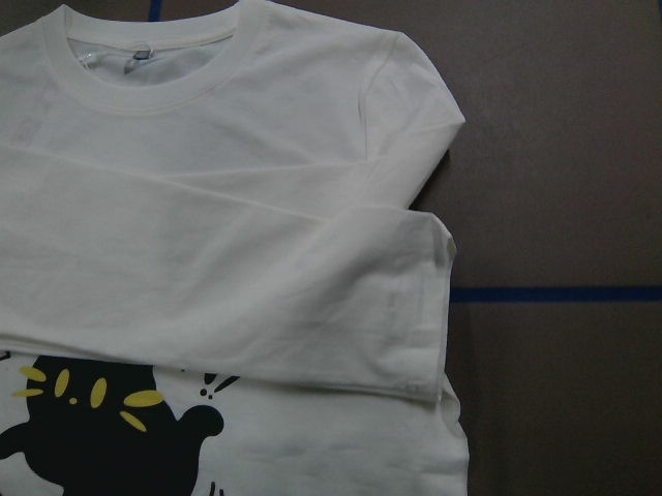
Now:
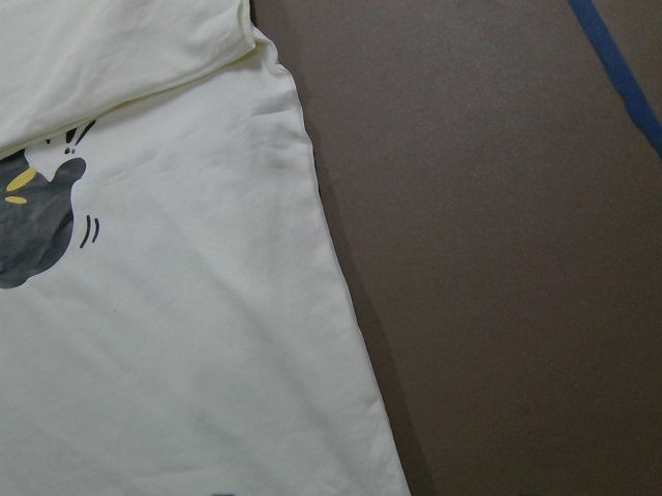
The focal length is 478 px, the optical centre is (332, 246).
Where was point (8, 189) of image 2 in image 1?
[126, 403]
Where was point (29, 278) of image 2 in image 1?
out of view
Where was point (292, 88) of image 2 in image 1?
[465, 457]
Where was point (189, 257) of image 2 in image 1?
out of view
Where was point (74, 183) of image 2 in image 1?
[206, 438]
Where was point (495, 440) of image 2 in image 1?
out of view
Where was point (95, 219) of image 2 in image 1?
[220, 490]
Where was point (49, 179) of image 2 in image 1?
[176, 416]
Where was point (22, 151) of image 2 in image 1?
[150, 366]
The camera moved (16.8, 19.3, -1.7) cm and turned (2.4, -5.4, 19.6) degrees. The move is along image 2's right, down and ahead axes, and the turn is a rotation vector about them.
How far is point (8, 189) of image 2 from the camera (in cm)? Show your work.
Match in image 1: (126, 403)
Lens distortion: small
With the camera's turn undone = (126, 403) rotated by (-2.4, 5.4, -19.6) degrees = (240, 472)
Shift in y = 472 − 189 = 283 px
Pixels from centre = 472 − 246 = 226 px
Depth = (focal length × move down − pixels from centre × move ahead) / shift = (478 × 19.3 − 226 × (-1.7)) / 283 = (9225.4 − (-384.2)) / 283 = 9609.6 / 283 = 34.0 cm
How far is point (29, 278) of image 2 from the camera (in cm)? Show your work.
Match in image 1: out of view, so can't triangulate
Depth by eye ≈ 31.4 cm
